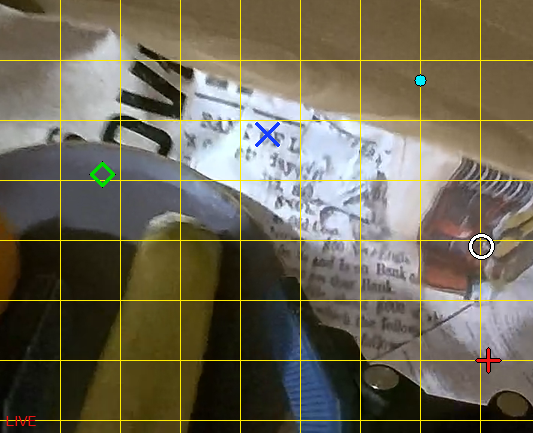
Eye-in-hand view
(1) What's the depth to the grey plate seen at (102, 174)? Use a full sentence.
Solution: The grey plate seen at (102, 174) has a depth from the camera of 22.3 centimetres.
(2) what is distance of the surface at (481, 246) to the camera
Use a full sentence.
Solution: The distance between the lens and the surface at (481, 246) is 28.1 centimetres.
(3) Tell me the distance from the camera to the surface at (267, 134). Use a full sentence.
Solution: The camera's distance to the surface at (267, 134) comes out to 27.7 centimetres.
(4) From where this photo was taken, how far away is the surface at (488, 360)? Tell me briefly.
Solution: The scene depth at the surface at (488, 360) is 22.8 centimetres.
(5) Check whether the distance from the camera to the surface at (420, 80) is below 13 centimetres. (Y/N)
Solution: N
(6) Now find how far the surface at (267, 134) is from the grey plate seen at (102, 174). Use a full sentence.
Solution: From the grey plate seen at (102, 174) to the surface at (267, 134) it is 10.3 centimetres.
